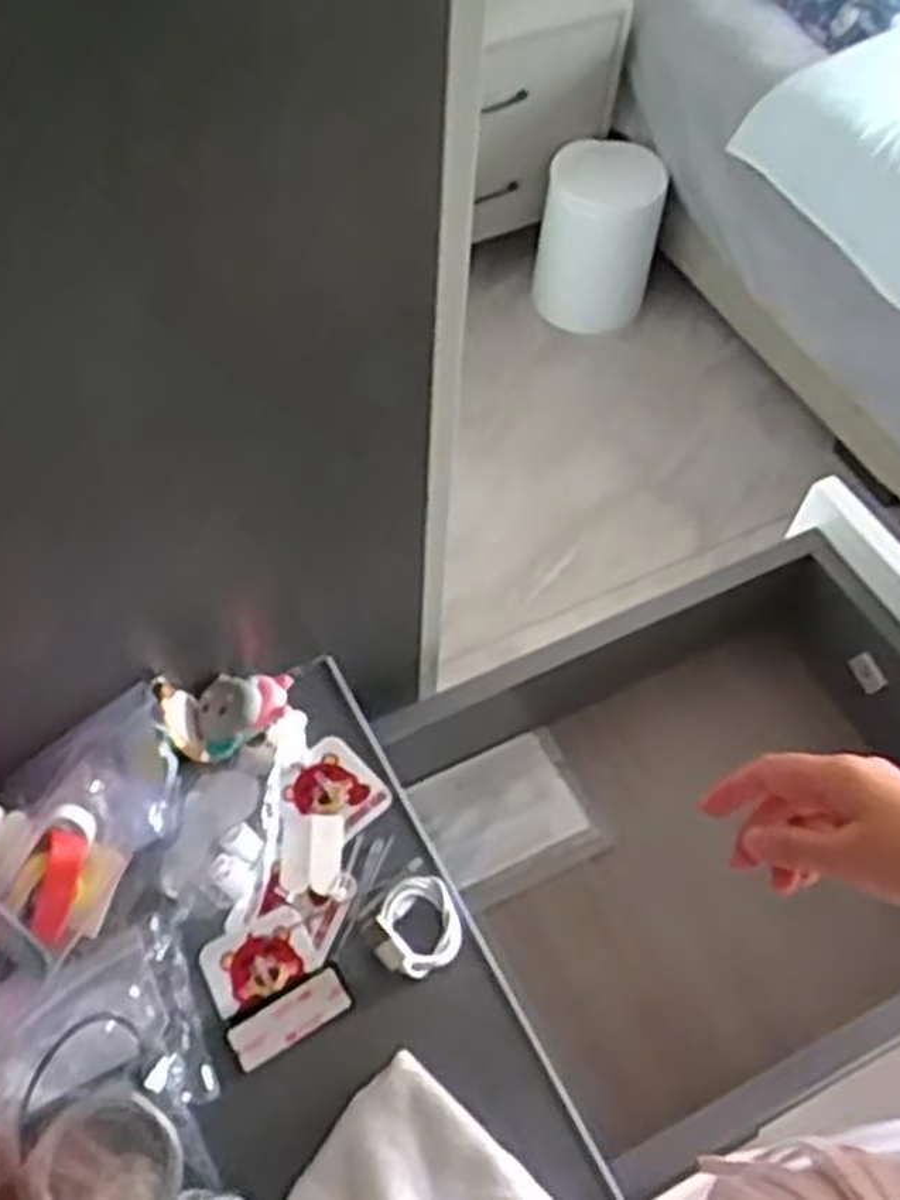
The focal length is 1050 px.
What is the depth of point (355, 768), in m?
0.593
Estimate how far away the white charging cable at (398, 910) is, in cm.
54.3
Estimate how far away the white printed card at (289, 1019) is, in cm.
52.5
